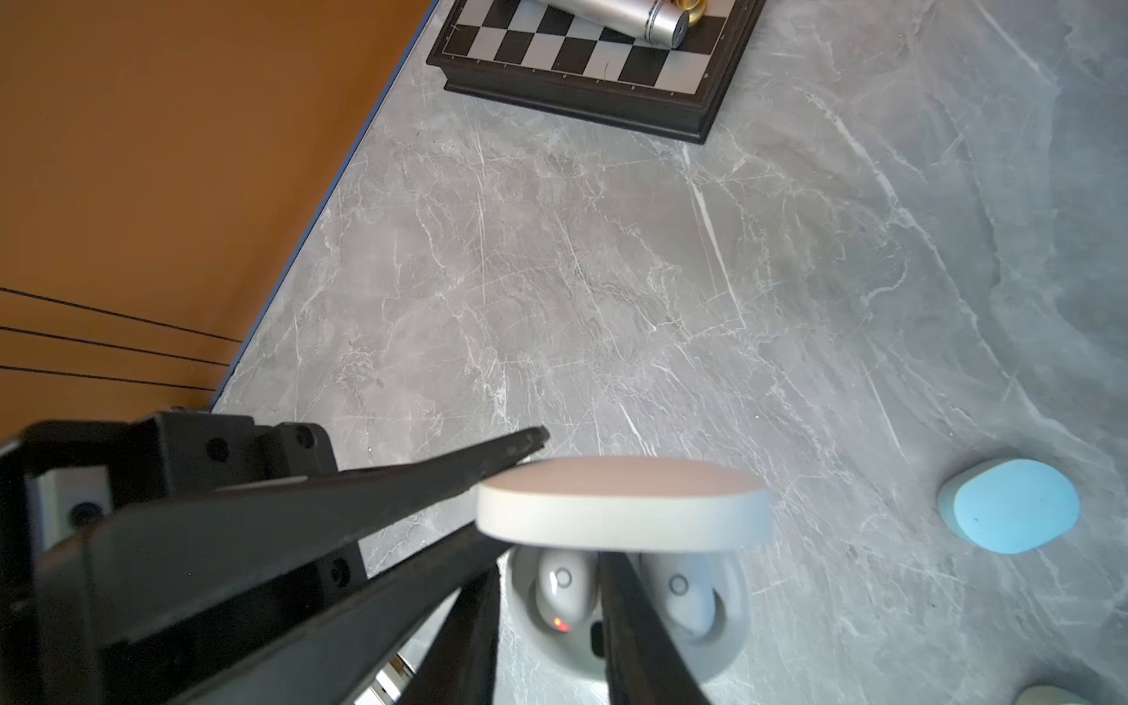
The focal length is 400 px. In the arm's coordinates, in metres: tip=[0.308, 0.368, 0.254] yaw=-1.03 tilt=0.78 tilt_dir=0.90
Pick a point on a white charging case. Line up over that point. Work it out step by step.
White charging case: at (730, 635)
Going straight down, the gripper lands at: (554, 569)
Gap right in the picture ≈ 0.038 m
Gap up in the picture ≈ -0.010 m
Picture right, in the arm's axes = (cos(yaw), sin(yaw)) = (cos(-1.03), sin(-1.03)) = (0.515, -0.857)
Picture up, in the arm's axes = (-sin(yaw), cos(yaw)) = (0.857, 0.515)
Move = gap right × picture right + gap up × picture up = 0.038 × (0.515, -0.857) + (-0.010) × (0.857, 0.515) = (0.011, -0.038) m
New position = tip + move = (0.308, 0.368) + (0.011, -0.038) = (0.319, 0.330) m
Length of the move = √(0.011² + (-0.038)²) = 0.040 m
Lined up before the move (within 0.02 m)? 0.040 ≥ 0.02, so no
